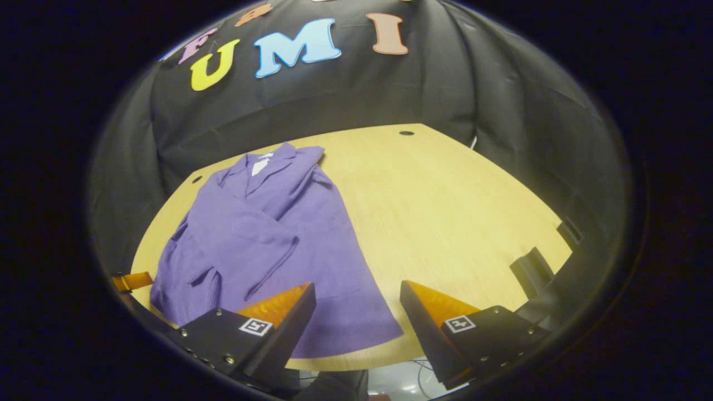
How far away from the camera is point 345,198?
0.312m

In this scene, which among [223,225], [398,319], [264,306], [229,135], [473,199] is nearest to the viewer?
[264,306]

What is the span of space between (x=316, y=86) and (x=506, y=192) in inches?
27.89

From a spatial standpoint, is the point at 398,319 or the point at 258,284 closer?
the point at 398,319

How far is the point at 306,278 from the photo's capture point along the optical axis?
183mm

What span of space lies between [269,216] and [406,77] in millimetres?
729

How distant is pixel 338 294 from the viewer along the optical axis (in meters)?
0.168

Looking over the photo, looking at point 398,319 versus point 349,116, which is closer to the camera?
point 398,319

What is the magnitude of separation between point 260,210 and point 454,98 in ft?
2.643

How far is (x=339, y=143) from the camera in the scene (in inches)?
21.48

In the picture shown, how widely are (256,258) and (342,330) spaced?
0.148 m

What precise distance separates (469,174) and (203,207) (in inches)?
23.33

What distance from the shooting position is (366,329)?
132 mm

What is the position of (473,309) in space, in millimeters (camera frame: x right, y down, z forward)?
(74, 76, 77)

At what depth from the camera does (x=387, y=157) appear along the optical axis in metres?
0.429

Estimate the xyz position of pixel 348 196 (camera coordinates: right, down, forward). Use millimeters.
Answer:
(-15, -16, 315)

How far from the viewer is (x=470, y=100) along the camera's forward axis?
525mm

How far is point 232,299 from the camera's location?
0.150m

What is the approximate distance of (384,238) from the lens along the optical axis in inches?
9.15

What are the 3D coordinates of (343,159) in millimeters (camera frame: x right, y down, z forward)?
(-36, -131, 440)

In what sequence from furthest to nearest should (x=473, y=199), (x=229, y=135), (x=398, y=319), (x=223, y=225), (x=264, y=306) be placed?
1. (x=229, y=135)
2. (x=473, y=199)
3. (x=223, y=225)
4. (x=398, y=319)
5. (x=264, y=306)

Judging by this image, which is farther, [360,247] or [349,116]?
[349,116]

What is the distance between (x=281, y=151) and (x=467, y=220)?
1.776ft
